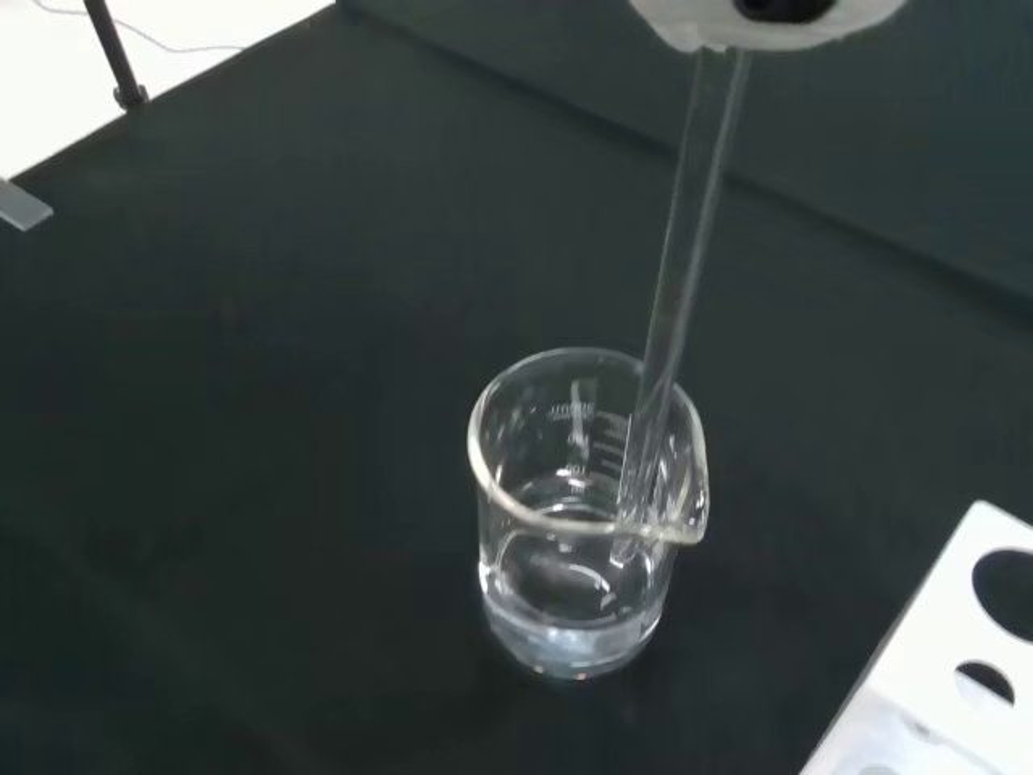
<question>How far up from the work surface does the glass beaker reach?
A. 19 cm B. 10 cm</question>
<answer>B. 10 cm</answer>
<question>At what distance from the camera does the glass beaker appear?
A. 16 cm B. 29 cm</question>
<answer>B. 29 cm</answer>
